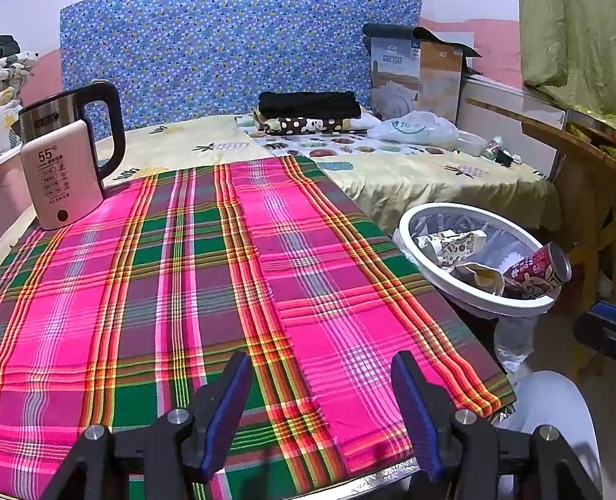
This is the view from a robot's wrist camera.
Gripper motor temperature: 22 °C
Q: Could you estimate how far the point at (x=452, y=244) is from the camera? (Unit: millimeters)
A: 338 mm.
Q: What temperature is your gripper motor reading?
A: My gripper motor is reading 22 °C.
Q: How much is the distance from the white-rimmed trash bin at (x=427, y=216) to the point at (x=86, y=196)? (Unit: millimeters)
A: 555 mm.
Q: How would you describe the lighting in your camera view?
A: Bright and fairly even
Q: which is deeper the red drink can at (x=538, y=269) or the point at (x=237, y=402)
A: The red drink can at (x=538, y=269).
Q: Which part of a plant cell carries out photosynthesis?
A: The chloroplast
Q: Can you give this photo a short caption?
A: A robot gripper reaches over a table with a bright plaid cloth in a cluttered bedroom.
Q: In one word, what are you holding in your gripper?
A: Nothing
